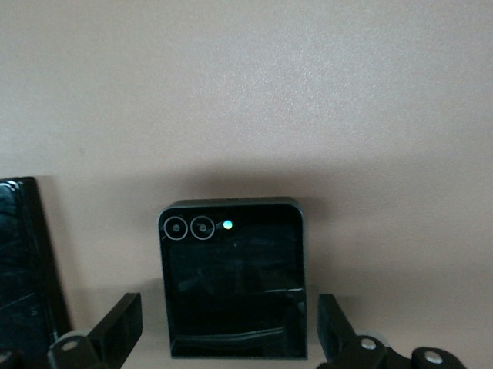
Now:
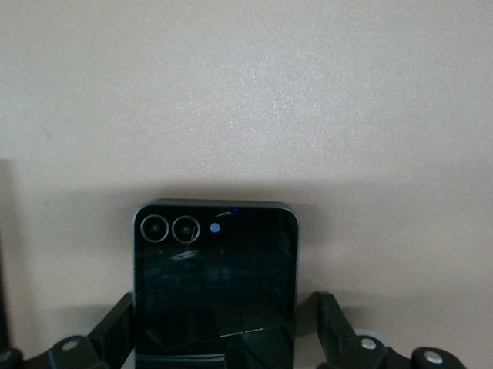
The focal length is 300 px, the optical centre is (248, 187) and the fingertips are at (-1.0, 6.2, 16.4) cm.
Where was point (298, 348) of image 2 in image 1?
[310, 327]
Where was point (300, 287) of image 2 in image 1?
[309, 271]
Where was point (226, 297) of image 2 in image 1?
[241, 283]
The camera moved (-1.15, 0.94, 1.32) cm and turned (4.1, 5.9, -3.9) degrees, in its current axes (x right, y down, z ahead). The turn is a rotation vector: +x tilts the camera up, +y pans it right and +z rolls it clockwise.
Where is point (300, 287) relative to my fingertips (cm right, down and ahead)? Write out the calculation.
In image 1: (309, 271)
Lens distortion: small
Without the rotation = (309, 271) rotated by (-4.1, -5.9, 3.9) degrees = (272, 296)
Disparity in x = 272 - 300 = -28 px
Pixels from centre = 272 - 248 = 24 px
Depth = (focal length * move right - pixels from centre * move ahead) / disparity = (300 * (-1.15) - 24 * 1.32) / (-28) = (-345 - 31.68) / (-28) = -376.68 / (-28) = 13.5 cm
Right of the camera = (x - centre x) * depth / focal length = (300 - 248) * 13.5 / 300 = 2.3 cm
Down from the camera = (y - centre y) * depth / focal length = (287 - 187) * 13.5 / 300 = 4.5 cm
Offset = (right, down, depth) - fingertips = (2.3, 4.5, 13.5) - (-1.0, 6.2, 16.4) = (3.3, -1.7, -2.9) cm
Would closing now pinch that exact spot? no
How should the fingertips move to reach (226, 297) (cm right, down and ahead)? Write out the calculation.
In image 1: (241, 283)
Lens distortion: small
Without the rotation = (241, 283) rotated by (-4.1, -5.9, 3.9) degrees = (202, 306)
Disparity in x = 202 - 226 = -24 px
Pixels from centre = 202 - 248 = -46 px
Depth = (focal length * move right - pixels from centre * move ahead) / disparity = (300 * (-1.15) - (-46) * 1.32) / (-24) = (-345 - (-60.72)) / (-24) = -284.28 / (-24) = 11.8 cm
Right of the camera = (x - centre x) * depth / focal length = (226 - 248) * 11.8 / 300 = -0.9 cm
Down from the camera = (y - centre y) * depth / focal length = (297 - 187) * 11.8 / 300 = 4.3 cm
Offset = (right, down, depth) - fingertips = (-0.9, 4.3, 11.8) - (-1.0, 6.2, 16.4) = (0.1, -1.9, -4.6) cm
Would closing now pinch that exact spot? no
